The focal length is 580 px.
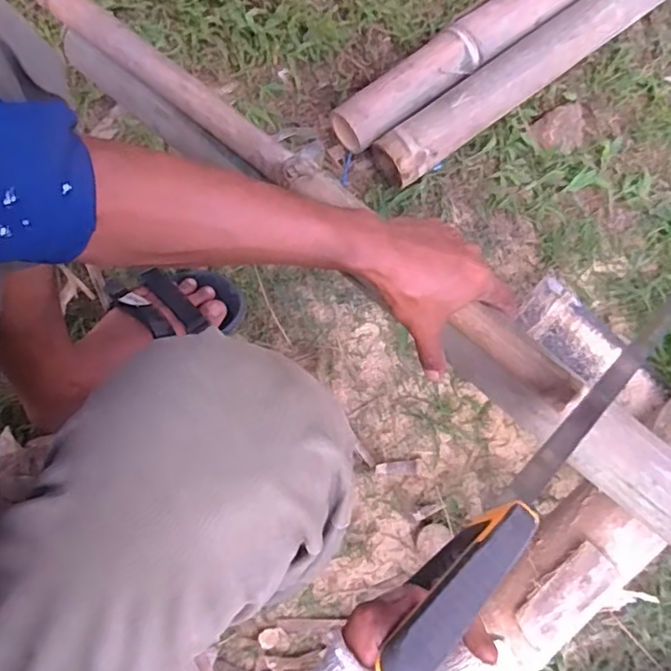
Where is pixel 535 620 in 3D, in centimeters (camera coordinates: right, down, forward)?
(17.7, 25.4, 51.7)

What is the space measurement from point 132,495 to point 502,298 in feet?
1.24

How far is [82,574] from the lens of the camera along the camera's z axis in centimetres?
22.4

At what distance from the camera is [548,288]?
654 mm

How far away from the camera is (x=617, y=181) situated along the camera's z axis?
2.700ft

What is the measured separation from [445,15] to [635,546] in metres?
0.73

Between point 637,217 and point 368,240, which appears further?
point 637,217

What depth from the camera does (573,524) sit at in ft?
1.82

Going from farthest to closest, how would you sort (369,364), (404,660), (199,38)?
(199,38), (369,364), (404,660)

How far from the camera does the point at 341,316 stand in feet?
2.50

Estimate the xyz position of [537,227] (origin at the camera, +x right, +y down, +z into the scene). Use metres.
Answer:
(0.271, -0.144, 0.803)

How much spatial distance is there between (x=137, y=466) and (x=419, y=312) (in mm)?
303

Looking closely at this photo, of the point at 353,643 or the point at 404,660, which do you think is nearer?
the point at 404,660

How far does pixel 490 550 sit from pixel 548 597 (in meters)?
0.26

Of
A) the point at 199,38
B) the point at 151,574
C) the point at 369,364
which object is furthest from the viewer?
the point at 199,38

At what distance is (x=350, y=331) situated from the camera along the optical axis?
756 millimetres

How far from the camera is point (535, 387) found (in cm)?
48.5

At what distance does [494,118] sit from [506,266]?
0.20 metres

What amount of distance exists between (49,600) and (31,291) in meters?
0.31

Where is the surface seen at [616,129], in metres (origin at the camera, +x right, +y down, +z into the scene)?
(0.391, -0.286, 0.839)

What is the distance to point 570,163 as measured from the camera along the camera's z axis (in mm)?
809

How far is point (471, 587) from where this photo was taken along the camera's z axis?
0.31m

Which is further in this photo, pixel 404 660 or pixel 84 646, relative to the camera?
pixel 404 660
